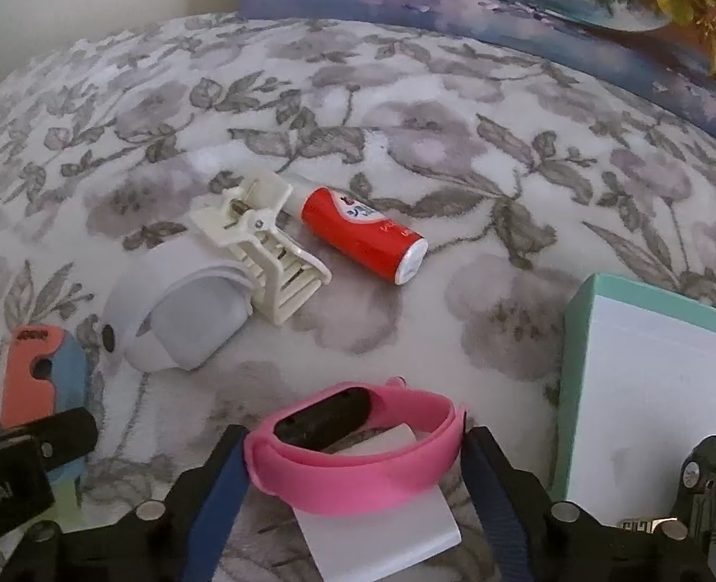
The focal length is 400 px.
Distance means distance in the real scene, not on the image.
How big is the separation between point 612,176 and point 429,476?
0.695ft

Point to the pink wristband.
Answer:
(356, 453)

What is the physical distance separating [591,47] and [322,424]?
1.177 feet

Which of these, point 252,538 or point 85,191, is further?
point 85,191

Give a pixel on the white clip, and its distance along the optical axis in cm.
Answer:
[257, 247], 13.7 cm

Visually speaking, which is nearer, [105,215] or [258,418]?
[258,418]

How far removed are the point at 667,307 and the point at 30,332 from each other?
0.28m

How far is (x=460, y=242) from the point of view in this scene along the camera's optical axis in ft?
0.58

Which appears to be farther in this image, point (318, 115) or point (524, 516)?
point (318, 115)

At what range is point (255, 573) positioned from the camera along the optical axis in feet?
0.37

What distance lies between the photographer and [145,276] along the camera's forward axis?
12.0cm

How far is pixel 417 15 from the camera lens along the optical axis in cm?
29.6

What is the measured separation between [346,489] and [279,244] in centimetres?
9.1

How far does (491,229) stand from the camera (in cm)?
18.1

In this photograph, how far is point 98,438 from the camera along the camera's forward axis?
136mm

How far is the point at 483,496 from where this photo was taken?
0.284 feet

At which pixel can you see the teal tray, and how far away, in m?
(580, 362), 0.122 m

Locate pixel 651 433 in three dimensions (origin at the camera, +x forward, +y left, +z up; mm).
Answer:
(127, -124, -56)

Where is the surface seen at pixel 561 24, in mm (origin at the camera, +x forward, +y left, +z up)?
(253, -172, 231)

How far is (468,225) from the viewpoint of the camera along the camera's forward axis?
0.599 ft
